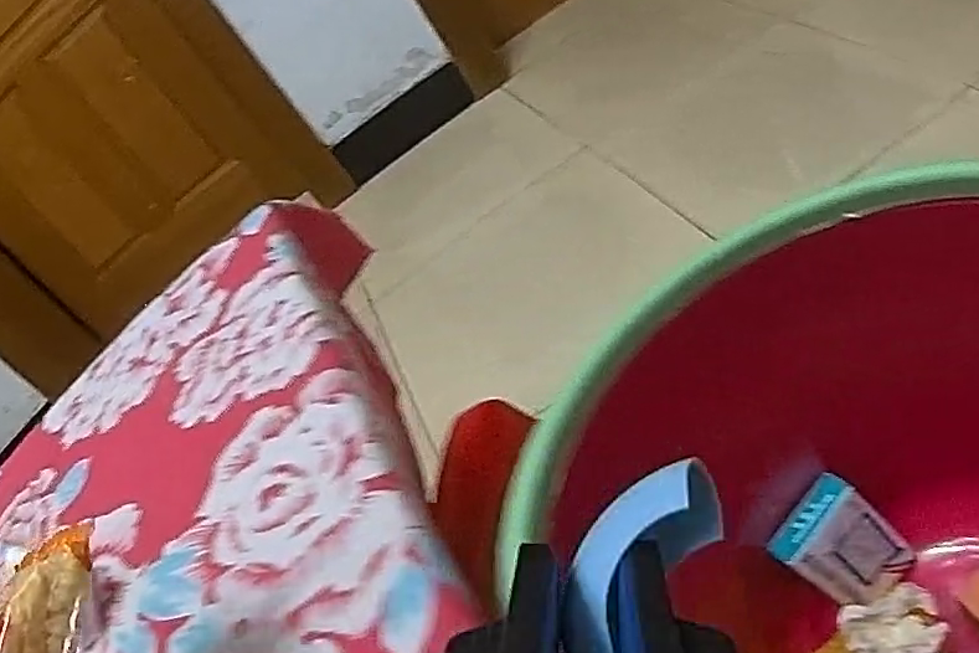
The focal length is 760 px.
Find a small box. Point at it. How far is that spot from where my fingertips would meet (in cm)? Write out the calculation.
Where the fingertips would meet: at (587, 583), depth ≈ 12.9 cm
Small box: at (836, 543), depth ≈ 36.5 cm
Ahead = object depth - fingertip depth = 36.5 - 12.9 = 23.6 cm
Right of the fingertips ≈ 12.9 cm
Down from the fingertips ≈ 5.0 cm
Total distance = √(ahead² + right² + down²) = √(23.6² + 12.9² + 5.0²) = 27.4 cm
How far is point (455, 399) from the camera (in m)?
1.13
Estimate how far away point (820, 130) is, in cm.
113.9
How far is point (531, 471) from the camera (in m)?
0.25
